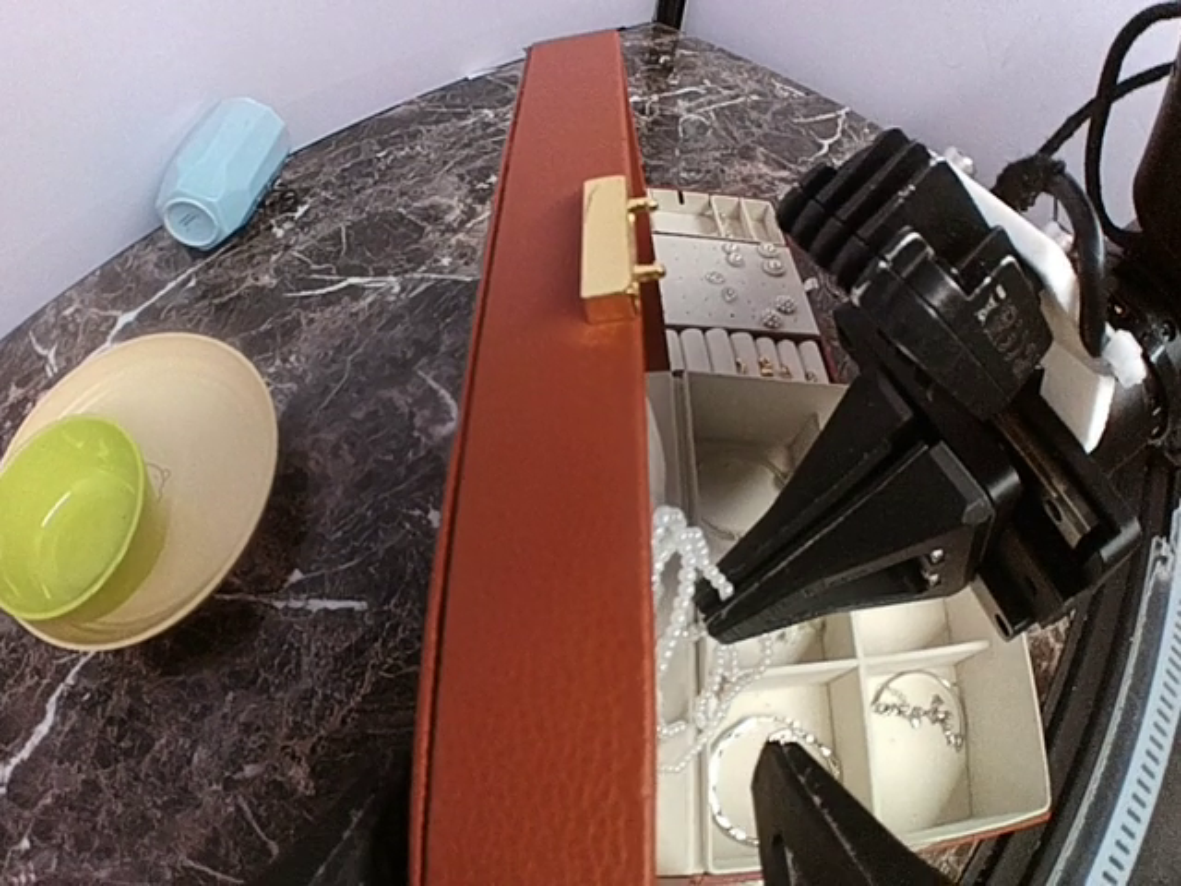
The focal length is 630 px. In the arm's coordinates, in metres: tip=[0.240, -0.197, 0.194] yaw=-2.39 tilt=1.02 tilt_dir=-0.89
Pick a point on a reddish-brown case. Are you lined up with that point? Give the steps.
Reddish-brown case: at (536, 766)
Spot straight below the gripper: (590, 781)
Gap right in the image ≈ -0.009 m
Gap up in the image ≈ -0.001 m
Image right, in the arm's axes = (cos(yaw), sin(yaw)) = (cos(-2.39), sin(-2.39)) = (-0.731, -0.683)
Image up, in the arm's axes = (-sin(yaw), cos(yaw)) = (0.683, -0.731)
Move = gap right · image right + gap up · image up = -0.009 · (-0.731, -0.683) + (-0.001) · (0.683, -0.731) = (0.006, 0.007) m
Target = tip + move = (0.240, -0.197) + (0.006, 0.007) = (0.246, -0.190) m
Distance to move = √(0.006² + 0.007²) = 0.009 m
Lined up (within 0.02 m)? 0.009 < 0.02, so yes
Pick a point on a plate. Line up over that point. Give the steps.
Plate: at (187, 395)
Spot straight below the gripper: (590, 781)
Gap right in the image ≈ -0.220 m
Gap up in the image ≈ 0.204 m
Image right, in the arm's axes = (cos(yaw), sin(yaw)) = (cos(-2.39), sin(-2.39)) = (-0.731, -0.683)
Image up, in the arm's axes = (-sin(yaw), cos(yaw)) = (0.683, -0.731)
Move = gap right · image right + gap up · image up = -0.220 · (-0.731, -0.683) + 0.204 · (0.683, -0.731) = (0.300, 0.001) m
Target = tip + move = (0.240, -0.197) + (0.300, 0.001) = (0.540, -0.196) m
Distance to move = √(0.300² + 0.001²) = 0.300 m
Already lined up (within 0.02 m)? 0.300 ≥ 0.02, so no
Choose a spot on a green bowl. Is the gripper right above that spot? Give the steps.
Green bowl: at (76, 480)
Spot straight below the gripper: (590, 781)
Gap right in the image ≈ -0.268 m
Gap up in the image ≈ 0.134 m
Image right, in the arm's axes = (cos(yaw), sin(yaw)) = (cos(-2.39), sin(-2.39)) = (-0.731, -0.683)
Image up, in the arm's axes = (-sin(yaw), cos(yaw)) = (0.683, -0.731)
Move = gap right · image right + gap up · image up = -0.268 · (-0.731, -0.683) + 0.134 · (0.683, -0.731) = (0.287, 0.085) m
Target = tip + move = (0.240, -0.197) + (0.287, 0.085) = (0.527, -0.112) m
Distance to move = √(0.287² + 0.085²) = 0.299 m
Lined up (within 0.02 m)? 0.299 ≥ 0.02, so no
